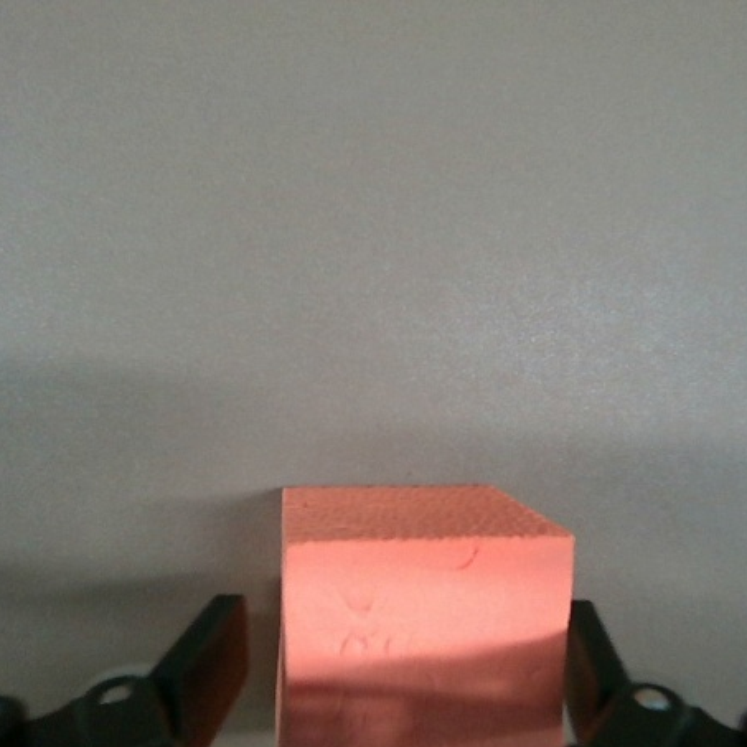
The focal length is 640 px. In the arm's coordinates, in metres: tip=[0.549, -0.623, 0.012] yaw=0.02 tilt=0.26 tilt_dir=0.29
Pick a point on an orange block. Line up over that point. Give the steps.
Orange block: pixel (422, 635)
Going straight down, the gripper lands at: (403, 644)
Gap right in the picture ~ -0.005 m (measured in the arm's xy plane; from this camera angle, the point appears right of the landing spot)
Gap up in the picture ~ 0.018 m
Picture right, in the arm's axes = (cos(yaw), sin(yaw)) = (cos(0.02), sin(0.02)) = (1.000, 0.020)
Picture up, in the arm's axes = (-sin(yaw), cos(yaw)) = (-0.020, 1.000)
Move = gap right * picture right + gap up * picture up = -0.005 * (1.000, 0.020) + 0.018 * (-0.020, 1.000) = (-0.005, 0.018) m
Target = tip + move = (0.549, -0.623) + (-0.005, 0.018) = (0.544, -0.605) m
Distance to move = sqrt((-0.005)**2 + 0.018**2) = 0.019 m
Lined up before the move (within 0.02 m)? 0.019 < 0.02, so yes
